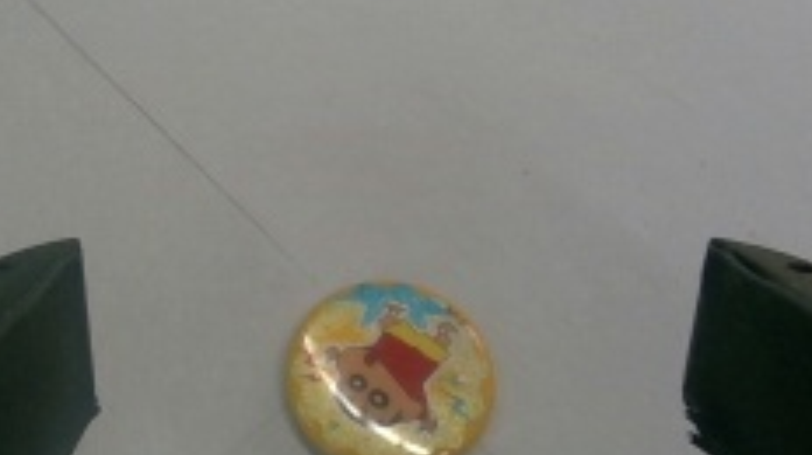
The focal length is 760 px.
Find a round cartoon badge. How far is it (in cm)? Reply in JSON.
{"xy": [390, 383], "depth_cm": 15.9}
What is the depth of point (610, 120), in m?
0.201
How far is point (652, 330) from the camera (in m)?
0.172
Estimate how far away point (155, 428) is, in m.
0.161
